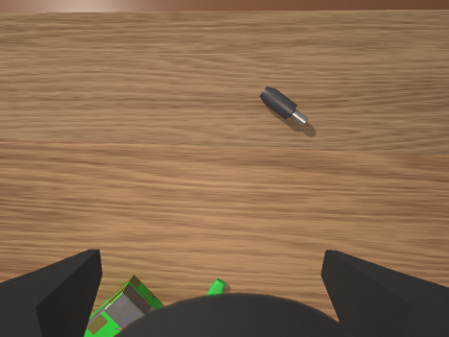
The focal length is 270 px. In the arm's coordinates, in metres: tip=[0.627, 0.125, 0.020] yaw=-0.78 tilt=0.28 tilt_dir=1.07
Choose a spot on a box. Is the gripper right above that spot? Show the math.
Box: at (117, 314)
Where the gripper would land: (214, 211)
Offset right in the picture ≈ -0.072 m
Offset up in the picture ≈ -0.072 m
Picture right, in the arm's axes = (cos(yaw), sin(yaw)) = (cos(-0.78), sin(-0.78)) = (0.711, -0.703)
Picture up, in the arm's axes = (-sin(yaw), cos(yaw)) = (0.703, 0.711)
Move = offset right × picture right + offset up × picture up = -0.072 × (0.711, -0.703) + (-0.072) × (0.703, 0.711) = (-0.102, -0.001) m
New position = tip + move = (0.627, 0.125) + (-0.102, -0.001) = (0.525, 0.124) m
Length of the move = √((-0.102)² + (-0.001)²) = 0.102 m
Lined up (within 0.02 m)? 0.102 ≥ 0.02, so no
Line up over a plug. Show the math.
Plug: at (282, 106)
Where the gripper would land: (214, 211)
Offset right in the picture ≈ 0.050 m
Offset up in the picture ≈ 0.085 m
Picture right, in the arm's axes = (cos(yaw), sin(yaw)) = (cos(-0.78), sin(-0.78)) = (0.711, -0.703)
Picture up, in the arm's axes = (-sin(yaw), cos(yaw)) = (0.703, 0.711)
Move = offset right × picture right + offset up × picture up = 0.050 × (0.711, -0.703) + 0.085 × (0.703, 0.711) = (0.095, 0.025) m
New position = tip + move = (0.627, 0.125) + (0.095, 0.025) = (0.722, 0.150) m
Length of the move = √(0.095² + 0.025²) = 0.098 m
Lined up to begin with (within 0.02 m)? 0.098 ≥ 0.02, so no
